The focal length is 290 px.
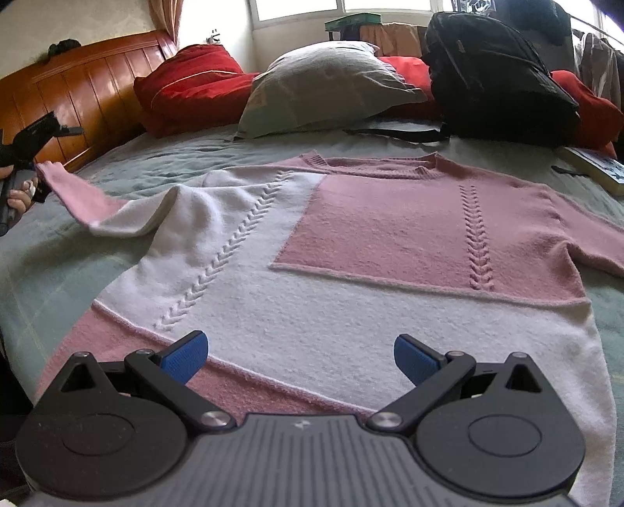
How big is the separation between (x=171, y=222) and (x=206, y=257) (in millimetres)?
68

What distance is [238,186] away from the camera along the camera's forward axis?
0.36 m

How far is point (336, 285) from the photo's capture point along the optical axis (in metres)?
0.22

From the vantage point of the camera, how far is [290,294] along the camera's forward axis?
0.712 feet

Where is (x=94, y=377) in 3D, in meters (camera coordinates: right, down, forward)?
(-0.058, 0.031, 0.061)

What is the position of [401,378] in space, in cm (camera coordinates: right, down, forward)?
(5.9, 6.5, 15.5)

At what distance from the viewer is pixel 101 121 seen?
912mm

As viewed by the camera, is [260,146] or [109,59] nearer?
[260,146]

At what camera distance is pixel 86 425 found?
0.135 ft

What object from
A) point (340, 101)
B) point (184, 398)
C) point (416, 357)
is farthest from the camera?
point (340, 101)

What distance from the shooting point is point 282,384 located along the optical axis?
161 millimetres

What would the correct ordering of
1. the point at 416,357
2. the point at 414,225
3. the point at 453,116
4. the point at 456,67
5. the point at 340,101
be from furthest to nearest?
the point at 340,101 → the point at 453,116 → the point at 456,67 → the point at 414,225 → the point at 416,357

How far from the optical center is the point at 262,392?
0.16m

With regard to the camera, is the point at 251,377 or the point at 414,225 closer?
the point at 251,377

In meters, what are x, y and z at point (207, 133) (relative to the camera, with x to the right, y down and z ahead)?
(-0.281, -0.397, 0.763)

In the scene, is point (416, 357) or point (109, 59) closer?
point (416, 357)

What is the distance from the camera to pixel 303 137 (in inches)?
22.45

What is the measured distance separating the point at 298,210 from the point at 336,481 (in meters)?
0.29

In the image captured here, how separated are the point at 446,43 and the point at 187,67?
932mm

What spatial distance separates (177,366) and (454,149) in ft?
1.75

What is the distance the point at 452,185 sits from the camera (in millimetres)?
322

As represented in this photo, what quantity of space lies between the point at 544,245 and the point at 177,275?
1.151 ft

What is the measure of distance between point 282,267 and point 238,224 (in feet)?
0.31
